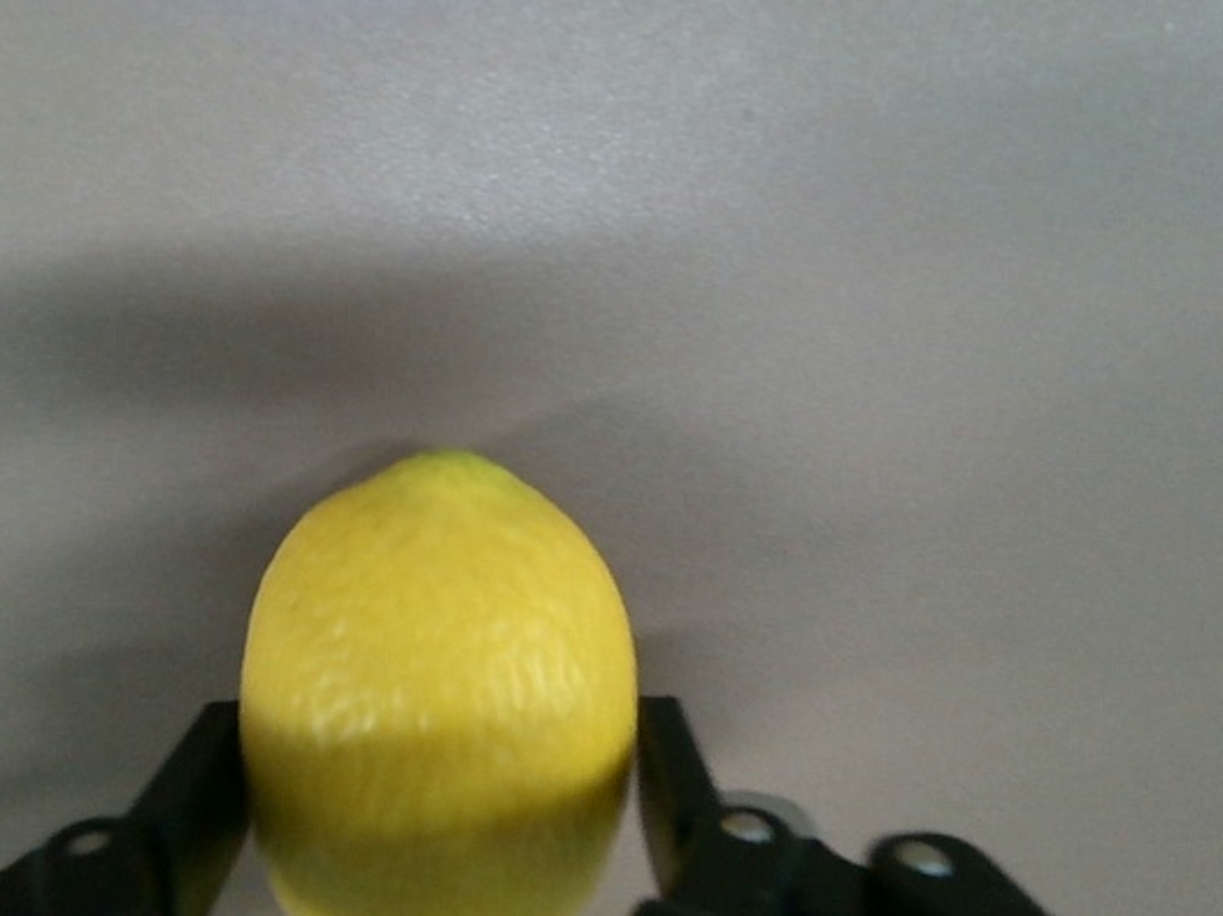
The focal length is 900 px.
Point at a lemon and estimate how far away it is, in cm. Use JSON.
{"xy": [438, 691], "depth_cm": 12.1}
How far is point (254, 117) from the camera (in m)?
0.160
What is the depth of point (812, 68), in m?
0.167
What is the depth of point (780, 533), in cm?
18.3
